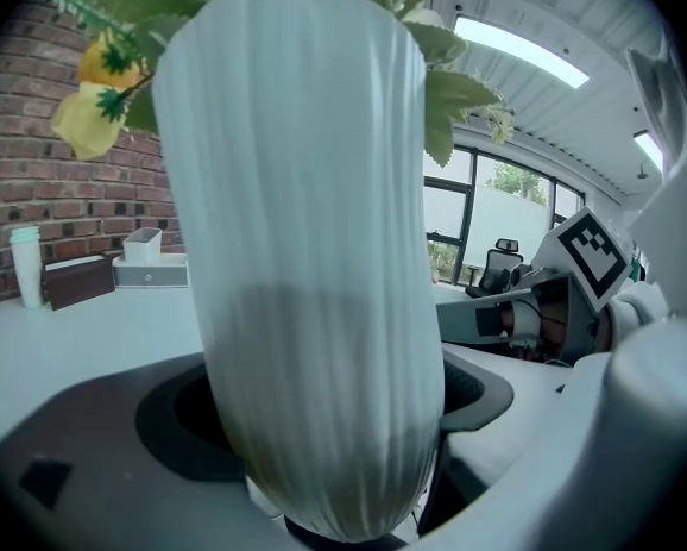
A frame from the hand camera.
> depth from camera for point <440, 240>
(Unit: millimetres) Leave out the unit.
2594
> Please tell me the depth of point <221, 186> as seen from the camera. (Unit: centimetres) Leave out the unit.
5.4
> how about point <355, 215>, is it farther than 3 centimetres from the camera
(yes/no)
yes
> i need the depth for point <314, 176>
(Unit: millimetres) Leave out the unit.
54
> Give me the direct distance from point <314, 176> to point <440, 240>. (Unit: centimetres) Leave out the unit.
299.9
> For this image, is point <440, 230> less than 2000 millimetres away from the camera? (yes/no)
no
